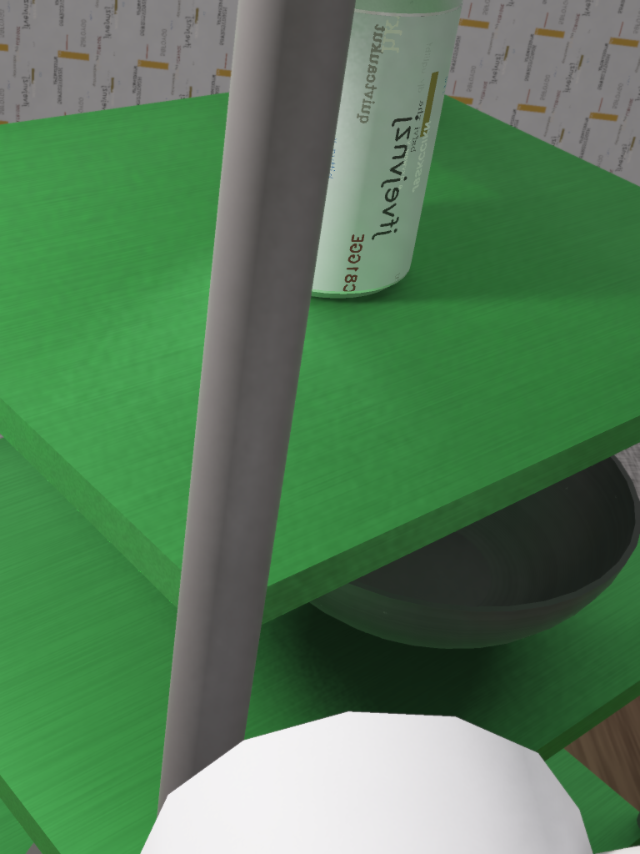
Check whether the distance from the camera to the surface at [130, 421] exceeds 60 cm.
No.
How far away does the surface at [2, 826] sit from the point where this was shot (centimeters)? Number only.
64.9
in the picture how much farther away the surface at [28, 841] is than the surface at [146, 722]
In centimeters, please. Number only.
14.6
